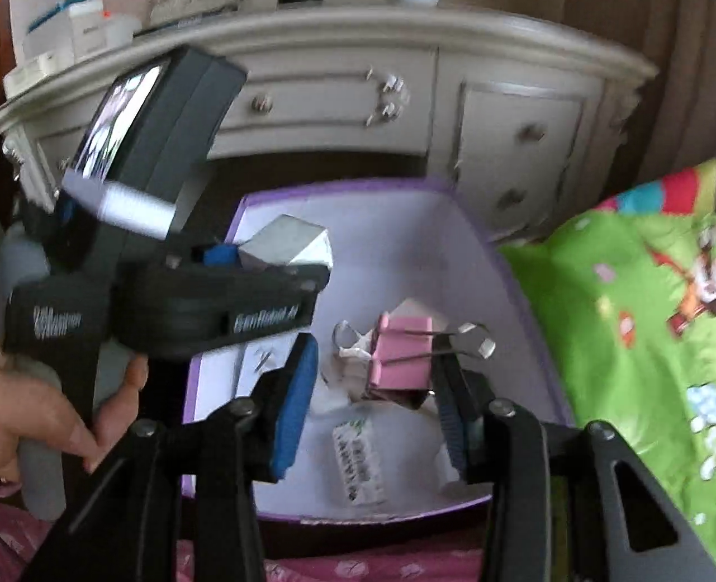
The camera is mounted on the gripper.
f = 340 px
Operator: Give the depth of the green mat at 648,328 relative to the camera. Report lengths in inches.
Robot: The camera is 8.2 in from the green mat at 648,328.
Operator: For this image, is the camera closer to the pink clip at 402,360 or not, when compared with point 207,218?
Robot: Yes
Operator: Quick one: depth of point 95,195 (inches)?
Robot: Somewhere near 3.0 in.
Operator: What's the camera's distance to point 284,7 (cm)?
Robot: Approximately 30.0 cm.
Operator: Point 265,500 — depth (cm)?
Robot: About 24.7 cm.
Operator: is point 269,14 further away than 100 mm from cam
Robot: Yes
